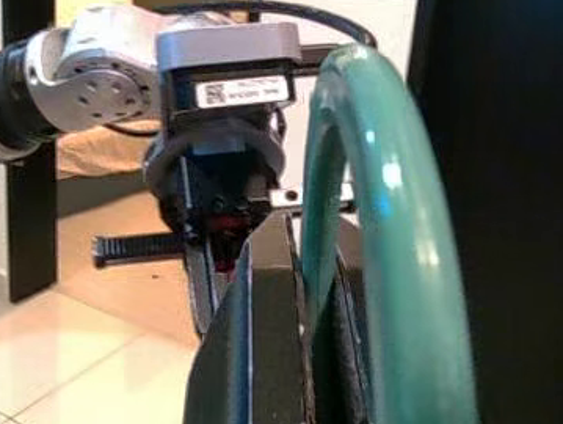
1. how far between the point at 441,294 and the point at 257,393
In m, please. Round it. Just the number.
0.02
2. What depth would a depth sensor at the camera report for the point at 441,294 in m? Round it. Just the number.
0.06
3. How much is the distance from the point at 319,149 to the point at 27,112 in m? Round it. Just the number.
0.34
